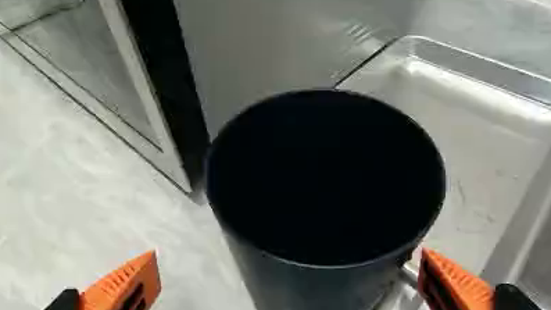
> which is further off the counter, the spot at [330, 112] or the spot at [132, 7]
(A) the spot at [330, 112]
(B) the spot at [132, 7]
(B)
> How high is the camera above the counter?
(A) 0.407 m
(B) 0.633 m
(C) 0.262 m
(C)
